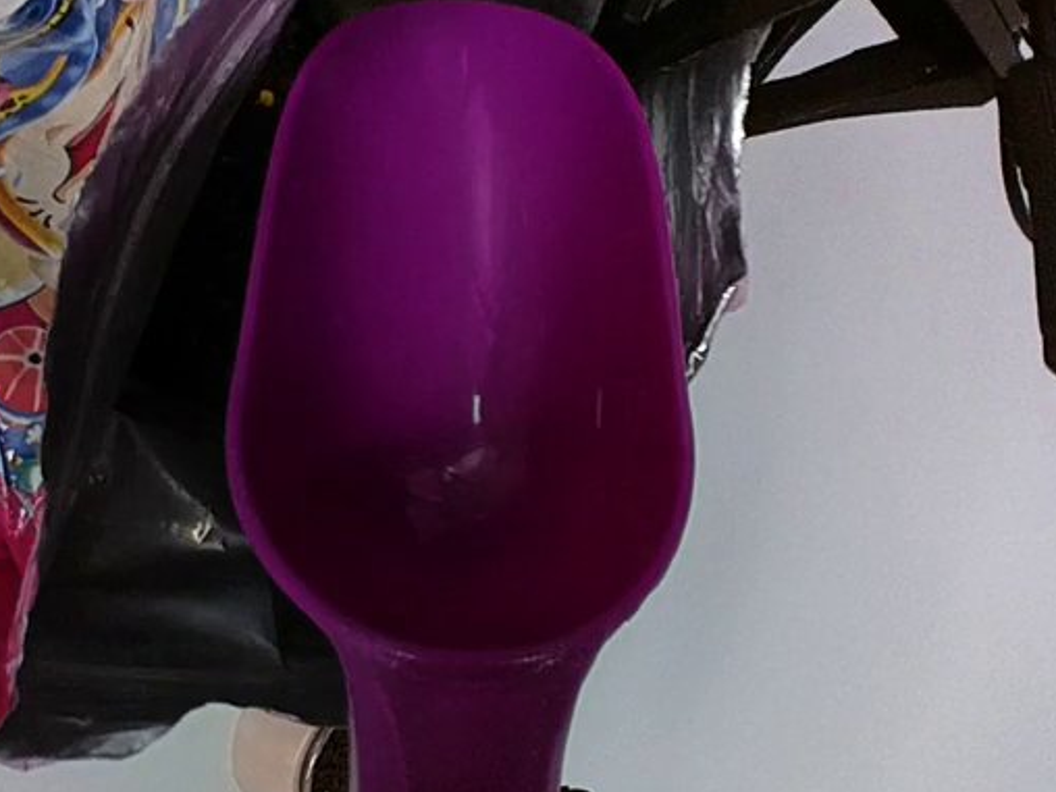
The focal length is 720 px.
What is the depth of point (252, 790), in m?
0.468
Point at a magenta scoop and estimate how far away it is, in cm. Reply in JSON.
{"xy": [460, 447], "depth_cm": 11.4}
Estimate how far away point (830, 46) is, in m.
0.547
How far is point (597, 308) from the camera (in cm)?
10.4
